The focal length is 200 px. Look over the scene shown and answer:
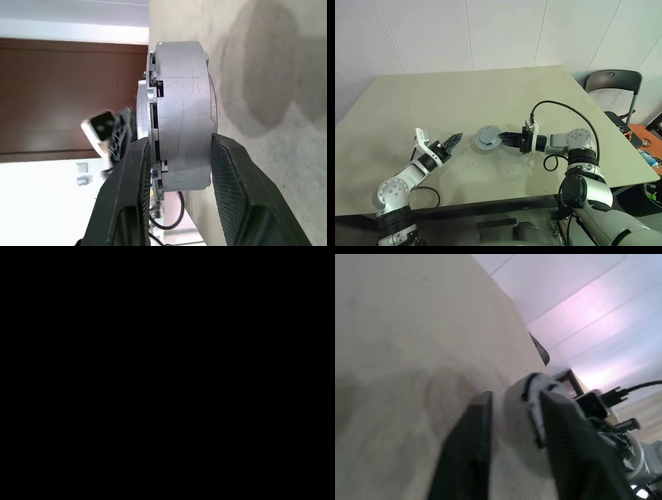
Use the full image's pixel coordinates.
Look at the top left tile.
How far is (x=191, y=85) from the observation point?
0.097 meters

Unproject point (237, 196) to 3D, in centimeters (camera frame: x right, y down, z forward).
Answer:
(2.5, 2.4, 6.5)

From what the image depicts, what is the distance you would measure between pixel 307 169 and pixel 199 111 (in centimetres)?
6.9

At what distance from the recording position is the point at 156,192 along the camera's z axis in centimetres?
10.4

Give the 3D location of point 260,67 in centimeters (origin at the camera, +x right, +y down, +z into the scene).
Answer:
(6.9, -3.8, 13.8)

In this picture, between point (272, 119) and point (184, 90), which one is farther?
point (272, 119)

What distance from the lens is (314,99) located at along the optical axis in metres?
0.101

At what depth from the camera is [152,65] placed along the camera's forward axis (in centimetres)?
11.0

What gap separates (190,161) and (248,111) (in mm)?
83

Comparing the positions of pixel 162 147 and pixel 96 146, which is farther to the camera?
pixel 96 146

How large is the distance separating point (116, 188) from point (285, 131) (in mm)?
106

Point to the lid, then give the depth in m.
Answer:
(151,110), 0.098 m

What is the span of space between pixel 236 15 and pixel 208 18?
0.189 ft

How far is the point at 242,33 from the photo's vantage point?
15.6 centimetres

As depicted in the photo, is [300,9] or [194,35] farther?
[194,35]

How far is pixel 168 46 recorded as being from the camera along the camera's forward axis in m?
0.112

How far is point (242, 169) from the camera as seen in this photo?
68mm

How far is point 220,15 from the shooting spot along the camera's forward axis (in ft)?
0.617
